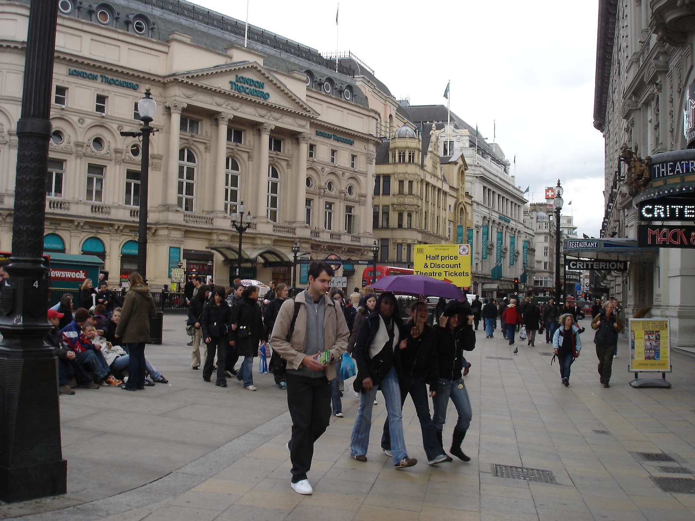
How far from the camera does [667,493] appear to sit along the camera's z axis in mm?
6891

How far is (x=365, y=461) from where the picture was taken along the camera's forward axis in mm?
7473

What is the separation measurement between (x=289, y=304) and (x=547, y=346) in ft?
76.5

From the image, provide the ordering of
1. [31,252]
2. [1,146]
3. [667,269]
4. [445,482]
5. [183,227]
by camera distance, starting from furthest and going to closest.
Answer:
[183,227]
[1,146]
[667,269]
[445,482]
[31,252]

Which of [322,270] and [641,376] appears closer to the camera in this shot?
[322,270]

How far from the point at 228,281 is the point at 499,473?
144ft

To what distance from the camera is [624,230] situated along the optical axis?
3328 centimetres

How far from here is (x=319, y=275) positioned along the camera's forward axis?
626cm

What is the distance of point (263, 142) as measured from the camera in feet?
173

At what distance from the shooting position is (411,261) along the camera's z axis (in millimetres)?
71312

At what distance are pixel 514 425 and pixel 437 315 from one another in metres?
2.44

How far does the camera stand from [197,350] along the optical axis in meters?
14.1

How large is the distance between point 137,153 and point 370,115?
2464 centimetres

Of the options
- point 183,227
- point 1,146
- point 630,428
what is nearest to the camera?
point 630,428

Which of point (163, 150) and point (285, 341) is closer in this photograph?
point (285, 341)

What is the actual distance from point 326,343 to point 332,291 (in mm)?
7912

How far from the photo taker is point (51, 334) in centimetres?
980

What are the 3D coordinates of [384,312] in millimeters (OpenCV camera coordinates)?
(392, 547, 7207)

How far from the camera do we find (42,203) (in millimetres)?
5691

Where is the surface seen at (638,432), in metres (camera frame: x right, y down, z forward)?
(4.32, 2.55, 10.16)

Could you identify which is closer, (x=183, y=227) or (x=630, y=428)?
(x=630, y=428)

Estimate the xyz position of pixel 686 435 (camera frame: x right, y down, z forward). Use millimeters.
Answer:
(4942, 2558, 9977)

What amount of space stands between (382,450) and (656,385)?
9.09 metres
